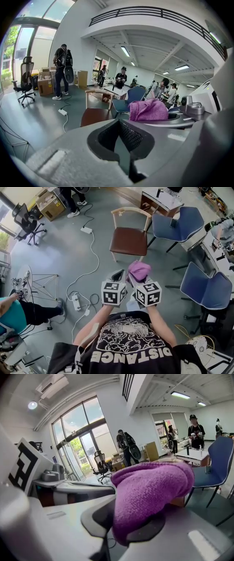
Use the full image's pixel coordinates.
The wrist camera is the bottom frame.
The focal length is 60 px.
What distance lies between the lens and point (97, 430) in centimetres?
301.6

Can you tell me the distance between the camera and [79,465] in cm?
359.6

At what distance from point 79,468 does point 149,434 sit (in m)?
4.365

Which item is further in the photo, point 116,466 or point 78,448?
point 78,448

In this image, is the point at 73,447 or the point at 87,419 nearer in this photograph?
the point at 87,419

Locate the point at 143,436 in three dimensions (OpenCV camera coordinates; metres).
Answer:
(1.271, -1.528, 2.705)

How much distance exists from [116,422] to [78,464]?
313.1 centimetres

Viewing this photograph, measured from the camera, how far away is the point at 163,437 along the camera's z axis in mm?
2879

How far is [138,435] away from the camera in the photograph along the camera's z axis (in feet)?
8.860

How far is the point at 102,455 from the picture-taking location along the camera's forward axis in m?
2.306

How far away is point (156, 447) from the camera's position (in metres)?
2.820

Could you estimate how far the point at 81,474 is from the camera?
3602 mm

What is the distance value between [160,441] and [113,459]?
2645mm

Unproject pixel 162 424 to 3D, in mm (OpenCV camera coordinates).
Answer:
(2600, -2533, 2680)

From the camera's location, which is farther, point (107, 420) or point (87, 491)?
point (107, 420)

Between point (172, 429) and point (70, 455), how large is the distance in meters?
5.421

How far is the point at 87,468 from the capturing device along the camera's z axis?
3666mm
